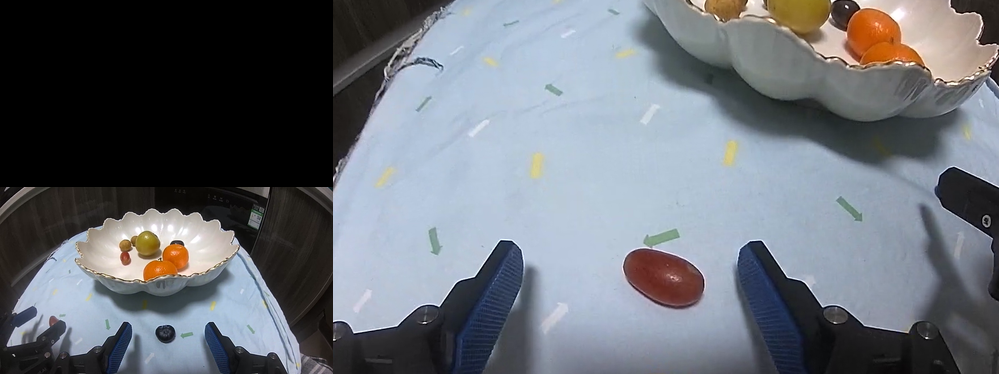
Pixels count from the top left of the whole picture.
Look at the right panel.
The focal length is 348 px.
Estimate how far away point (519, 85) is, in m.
0.214
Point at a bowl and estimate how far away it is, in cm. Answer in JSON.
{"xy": [776, 64], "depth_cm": 13.5}
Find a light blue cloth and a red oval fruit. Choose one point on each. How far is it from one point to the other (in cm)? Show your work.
Light blue cloth: pixel (578, 132), depth: about 18.1 cm
Red oval fruit: pixel (664, 277), depth: about 11.3 cm
Offset across the image: about 6.6 cm
Depth offset = 18.1 - 11.3 = 6.8 cm
Distance = sqrt(offset across the image^2 + depth offset^2) = sqrt(6.6^2 + 6.8^2) = 9.5 cm
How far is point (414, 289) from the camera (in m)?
0.122
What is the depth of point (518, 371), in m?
0.101
